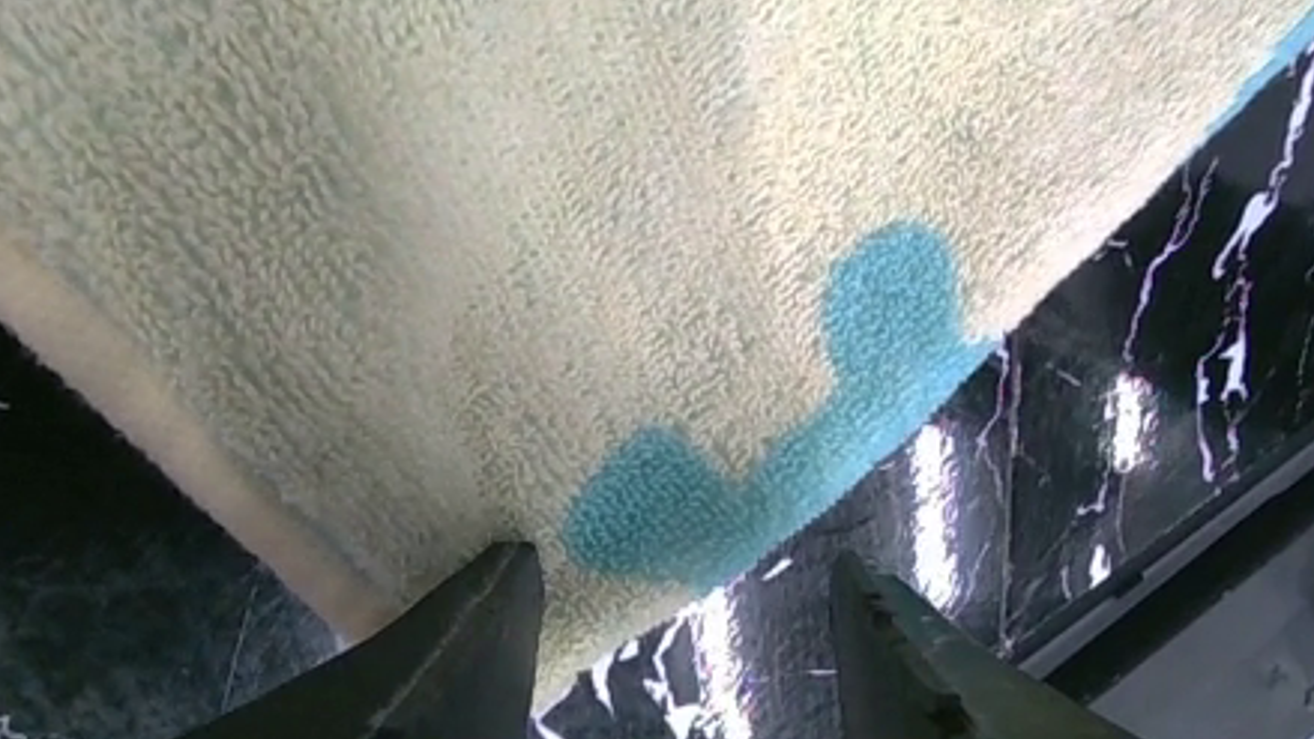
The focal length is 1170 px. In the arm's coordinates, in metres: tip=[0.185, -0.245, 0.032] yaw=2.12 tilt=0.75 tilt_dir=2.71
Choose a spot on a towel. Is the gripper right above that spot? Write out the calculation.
Towel: at (492, 124)
Spot straight below the gripper: (628, 548)
Offset right in the image ≈ -0.013 m
Offset up in the image ≈ 0.057 m
Image right, in the arm's axes = (cos(yaw), sin(yaw)) = (cos(2.12), sin(2.12)) = (-0.522, 0.853)
Image up, in the arm's axes = (-sin(yaw), cos(yaw)) = (-0.853, -0.522)
Move = offset right × image right + offset up × image up = -0.013 × (-0.522, 0.853) + 0.057 × (-0.853, -0.522) = (-0.042, -0.041) m
Target = tip + move = (0.185, -0.245) + (-0.042, -0.041) = (0.143, -0.286) m
Length of the move = √((-0.042)² + (-0.041)²) = 0.059 m
Lined up (within 0.02 m)? 0.059 ≥ 0.02, so no
